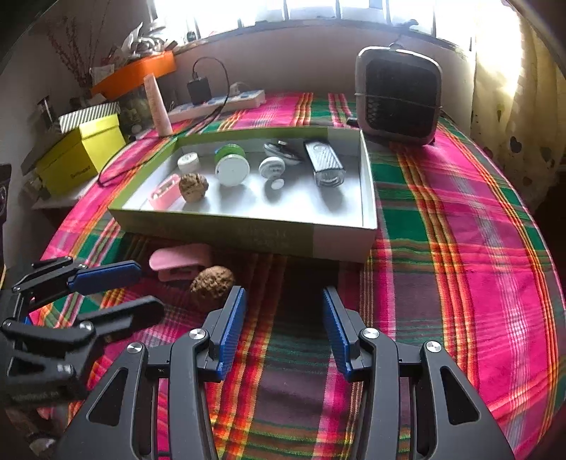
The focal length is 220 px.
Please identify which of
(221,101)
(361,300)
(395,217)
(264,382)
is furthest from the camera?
(221,101)

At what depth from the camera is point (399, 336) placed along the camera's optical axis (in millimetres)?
107

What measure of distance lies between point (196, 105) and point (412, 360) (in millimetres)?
566

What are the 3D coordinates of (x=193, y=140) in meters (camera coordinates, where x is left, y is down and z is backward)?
(0.116, -0.129, -0.252)

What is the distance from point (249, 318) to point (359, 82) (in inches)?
11.27

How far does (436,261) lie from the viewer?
5.25 inches

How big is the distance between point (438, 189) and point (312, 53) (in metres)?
0.504

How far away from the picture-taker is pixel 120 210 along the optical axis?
16.2 centimetres

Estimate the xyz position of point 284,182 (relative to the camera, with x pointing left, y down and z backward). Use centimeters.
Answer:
(-0.3, -5.4, -20.7)

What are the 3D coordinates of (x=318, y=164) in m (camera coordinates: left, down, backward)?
(-0.033, -0.065, -0.184)

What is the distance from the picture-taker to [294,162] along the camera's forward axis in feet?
0.690

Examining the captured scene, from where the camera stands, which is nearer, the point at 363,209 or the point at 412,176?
the point at 363,209

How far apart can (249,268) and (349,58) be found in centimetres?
58.8

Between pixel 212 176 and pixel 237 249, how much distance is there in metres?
0.113

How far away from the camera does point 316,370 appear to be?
0.103 m

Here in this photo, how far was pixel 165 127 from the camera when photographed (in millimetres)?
361

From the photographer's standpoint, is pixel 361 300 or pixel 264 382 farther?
pixel 361 300

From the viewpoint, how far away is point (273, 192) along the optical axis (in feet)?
0.654

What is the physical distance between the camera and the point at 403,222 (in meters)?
0.161

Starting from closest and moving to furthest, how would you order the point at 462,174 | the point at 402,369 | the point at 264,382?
the point at 402,369 → the point at 264,382 → the point at 462,174

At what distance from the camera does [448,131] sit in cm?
28.9

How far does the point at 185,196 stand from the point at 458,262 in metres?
0.247

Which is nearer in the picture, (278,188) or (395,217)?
(395,217)
